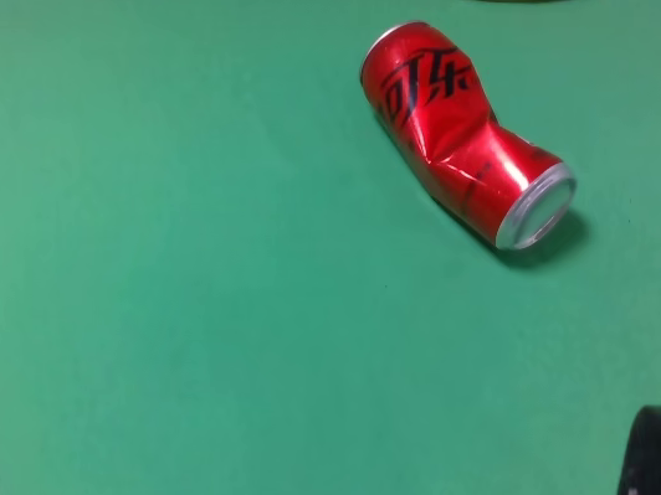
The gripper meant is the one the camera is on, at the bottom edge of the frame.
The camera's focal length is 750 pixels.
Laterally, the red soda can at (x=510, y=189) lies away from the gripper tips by 11.2 cm right.
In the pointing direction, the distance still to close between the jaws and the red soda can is 26.0 cm.
